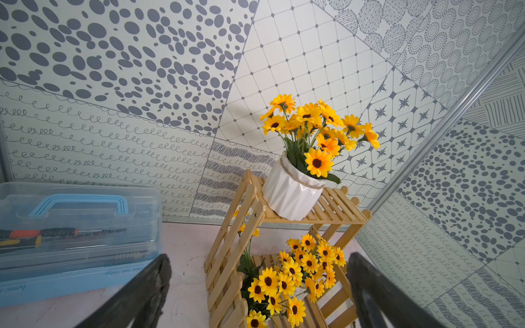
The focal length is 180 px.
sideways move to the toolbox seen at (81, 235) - 320 millimetres left
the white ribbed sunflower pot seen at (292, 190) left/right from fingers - 51 millimetres right
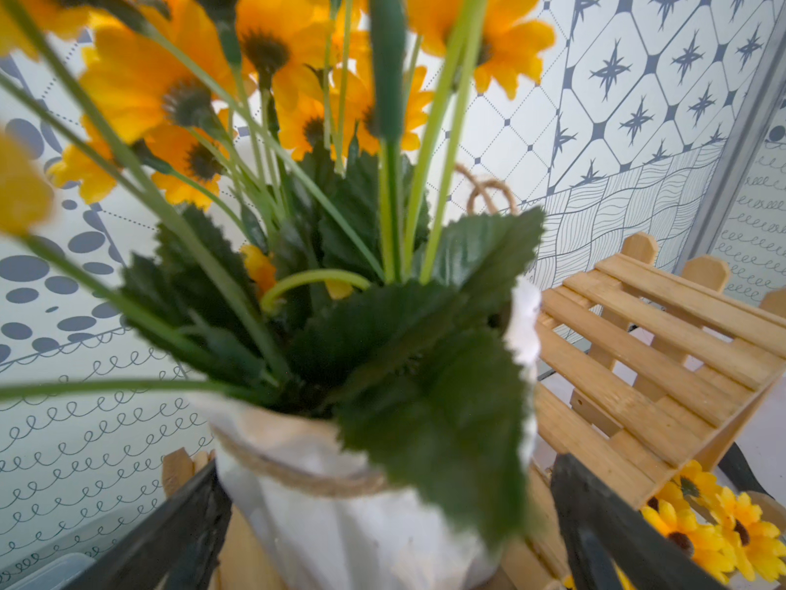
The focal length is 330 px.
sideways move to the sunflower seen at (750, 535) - 187 millimetres right
